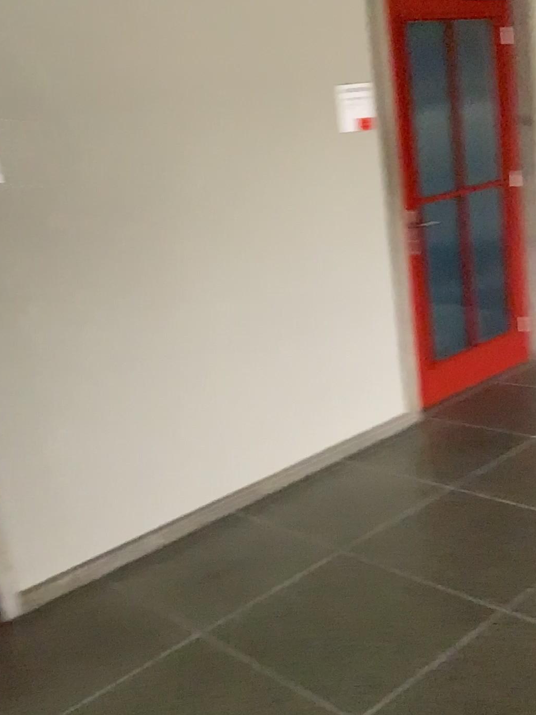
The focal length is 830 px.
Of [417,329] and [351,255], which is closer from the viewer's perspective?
[351,255]

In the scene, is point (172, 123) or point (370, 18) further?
point (370, 18)

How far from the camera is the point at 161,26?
10.5ft

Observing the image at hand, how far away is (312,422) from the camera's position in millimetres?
3947

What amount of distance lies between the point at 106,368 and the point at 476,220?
256 cm

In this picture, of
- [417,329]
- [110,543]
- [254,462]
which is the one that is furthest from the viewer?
[417,329]

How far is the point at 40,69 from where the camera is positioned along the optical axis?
113 inches

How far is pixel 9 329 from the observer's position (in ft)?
9.45

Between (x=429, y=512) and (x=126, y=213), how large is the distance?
5.47 ft

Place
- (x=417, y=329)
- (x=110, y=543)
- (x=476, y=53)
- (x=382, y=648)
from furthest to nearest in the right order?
1. (x=476, y=53)
2. (x=417, y=329)
3. (x=110, y=543)
4. (x=382, y=648)

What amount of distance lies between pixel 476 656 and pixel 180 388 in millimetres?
1604

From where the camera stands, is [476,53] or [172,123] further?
[476,53]

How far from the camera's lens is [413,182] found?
429 centimetres

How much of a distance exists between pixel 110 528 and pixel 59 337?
0.79 meters

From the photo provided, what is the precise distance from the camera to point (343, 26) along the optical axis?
3837 mm

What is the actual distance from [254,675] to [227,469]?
131cm

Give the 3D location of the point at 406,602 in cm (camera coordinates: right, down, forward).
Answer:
(45, 79, 267)

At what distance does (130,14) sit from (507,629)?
8.18ft

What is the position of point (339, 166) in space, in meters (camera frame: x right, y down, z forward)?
(0.34, -0.90, 3.94)

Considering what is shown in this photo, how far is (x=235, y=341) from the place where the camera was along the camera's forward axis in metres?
3.58

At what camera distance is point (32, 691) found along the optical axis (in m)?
2.45

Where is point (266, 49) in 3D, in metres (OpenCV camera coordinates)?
(-0.01, -1.30, 3.56)

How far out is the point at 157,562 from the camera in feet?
10.5
